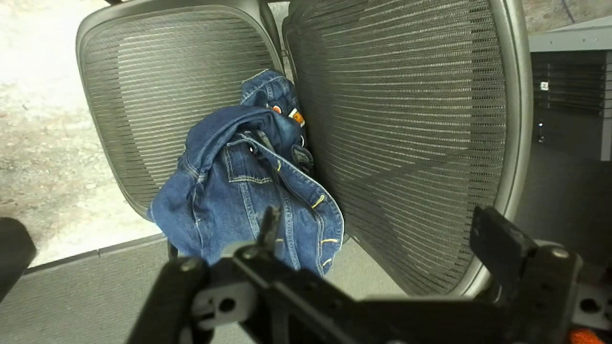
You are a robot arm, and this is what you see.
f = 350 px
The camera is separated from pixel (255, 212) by 590mm.
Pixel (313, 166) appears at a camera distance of 797mm.
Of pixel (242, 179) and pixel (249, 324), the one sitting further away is pixel (242, 179).
